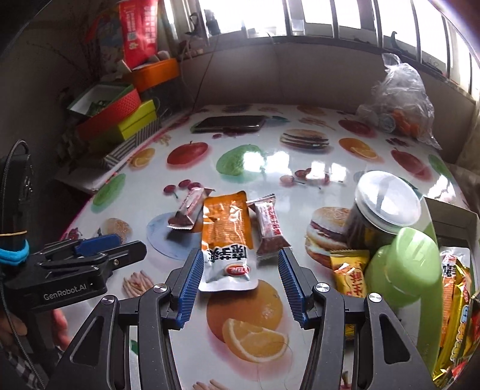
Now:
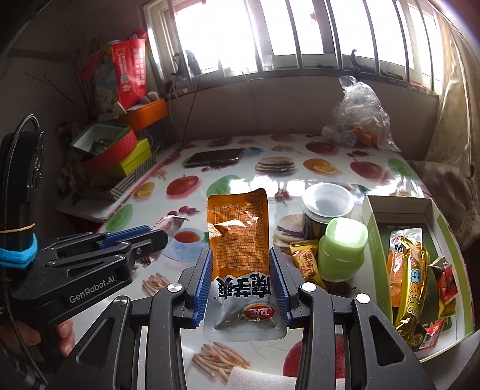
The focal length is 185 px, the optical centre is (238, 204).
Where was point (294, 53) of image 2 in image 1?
[329, 22]
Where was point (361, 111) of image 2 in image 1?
[404, 95]
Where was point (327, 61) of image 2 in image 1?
[365, 36]
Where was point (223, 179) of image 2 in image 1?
[239, 149]
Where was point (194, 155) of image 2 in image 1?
[206, 119]
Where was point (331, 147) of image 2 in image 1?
[367, 128]
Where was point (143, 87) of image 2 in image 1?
[152, 45]
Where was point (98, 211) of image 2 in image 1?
[90, 181]
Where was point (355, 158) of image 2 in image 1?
[395, 146]
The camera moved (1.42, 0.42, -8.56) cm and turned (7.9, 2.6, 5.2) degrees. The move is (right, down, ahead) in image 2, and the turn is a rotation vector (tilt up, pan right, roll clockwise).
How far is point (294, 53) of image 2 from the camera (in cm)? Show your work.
Same point in image 1: (329, 22)
Lens distortion: too large to triangulate
Depth by eye ≈ 44.8 cm
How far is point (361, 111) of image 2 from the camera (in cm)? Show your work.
Same point in image 1: (404, 95)
Lens distortion: too large to triangulate
Depth by eye ≈ 35.7 cm
